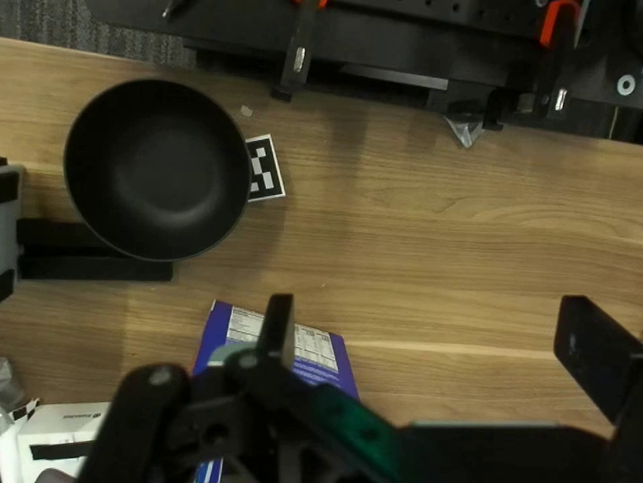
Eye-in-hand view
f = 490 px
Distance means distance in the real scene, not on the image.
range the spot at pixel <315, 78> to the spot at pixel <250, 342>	29.1 cm
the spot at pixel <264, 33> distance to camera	43.3 cm
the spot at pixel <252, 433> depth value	11.7 cm
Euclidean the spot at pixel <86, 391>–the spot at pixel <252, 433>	55.7 cm
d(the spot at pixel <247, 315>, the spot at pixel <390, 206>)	21.1 cm
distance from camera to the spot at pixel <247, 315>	57.4 cm
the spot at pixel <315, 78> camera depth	53.7 cm
